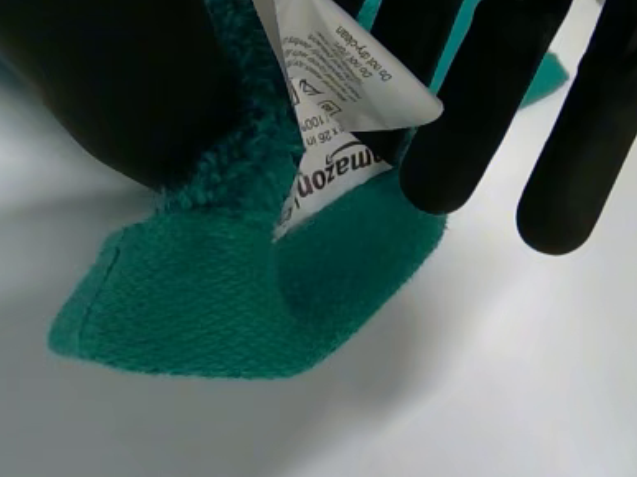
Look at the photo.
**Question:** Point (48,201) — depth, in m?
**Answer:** Close to 0.14m.

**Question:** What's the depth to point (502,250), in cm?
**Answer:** About 24cm from the camera.

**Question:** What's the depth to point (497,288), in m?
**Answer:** About 0.22m.

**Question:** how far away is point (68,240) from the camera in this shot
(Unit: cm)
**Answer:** Around 14cm.

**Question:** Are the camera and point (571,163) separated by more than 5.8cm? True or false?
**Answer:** True

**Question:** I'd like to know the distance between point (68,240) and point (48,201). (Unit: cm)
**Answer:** ~1cm

